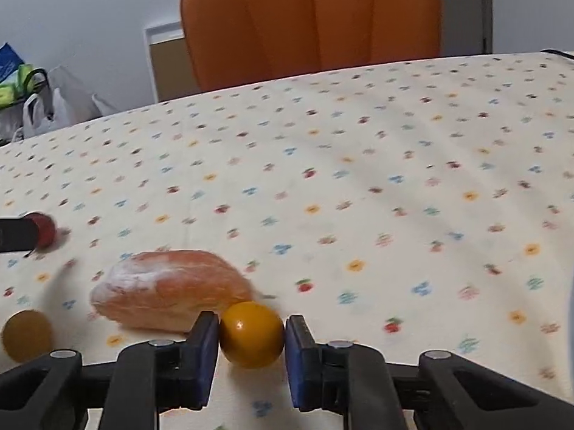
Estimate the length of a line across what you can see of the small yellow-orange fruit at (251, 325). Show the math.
Physical size: about 2.0 cm
Edges: (251, 301), (251, 368)
Apparent size = 368 - 301 = 67 px
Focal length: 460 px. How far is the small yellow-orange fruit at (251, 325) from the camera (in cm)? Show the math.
Depth = focal length * physical size / apparent size = 460 * 2.0 / 67 = 13.7 cm
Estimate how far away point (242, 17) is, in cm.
80.7
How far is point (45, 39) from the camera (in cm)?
170.1
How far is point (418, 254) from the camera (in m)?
0.20
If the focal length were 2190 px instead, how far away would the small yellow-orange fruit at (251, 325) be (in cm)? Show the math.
Depth = focal length * physical size / apparent size = 2190 * 2.0 / 67 = 65.4 cm
